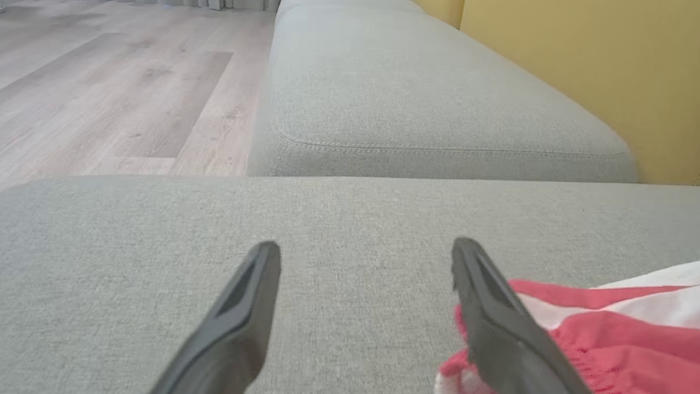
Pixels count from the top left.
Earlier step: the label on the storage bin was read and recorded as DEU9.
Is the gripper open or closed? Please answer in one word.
Open
Compute the depth of the point at pixel x=685, y=27 in camera coordinates.
~60.6 cm.
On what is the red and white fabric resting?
The red and white fabric is resting on the grey sofa seat.
What's the distance from my viewpoint to the spot at pixel x=118, y=280?
~26.0 cm.
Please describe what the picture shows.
The picture shows a gripper above a grey upholstered sofa with yellow upholstery behind it, a red and white piece of fabric at the lower right, and a wood-look floor at the upper left.
Tell me the distance between the camera and the spot at pixel x=331, y=212.
~33.8 cm.
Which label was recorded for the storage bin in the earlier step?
DEU9
